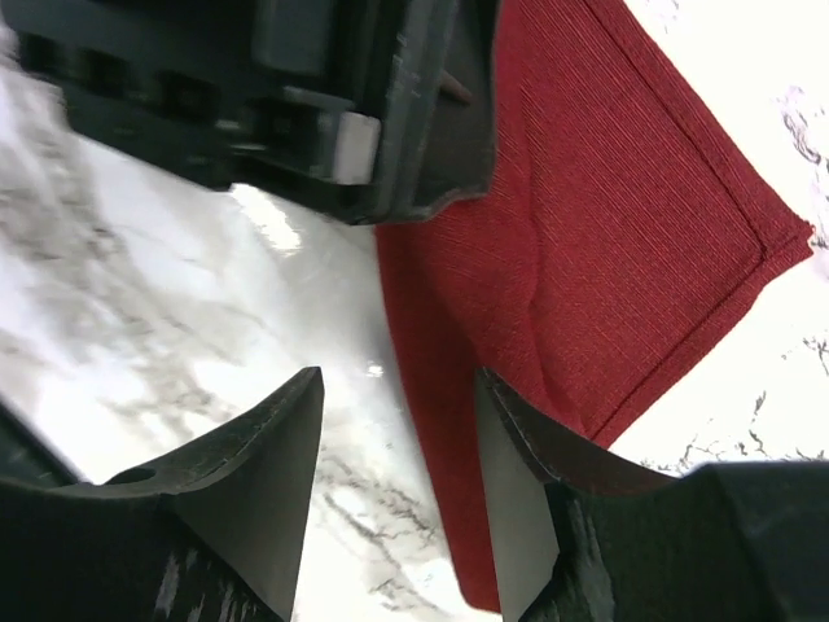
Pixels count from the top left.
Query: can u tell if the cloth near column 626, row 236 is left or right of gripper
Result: right
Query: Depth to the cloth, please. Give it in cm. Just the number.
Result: 18.0
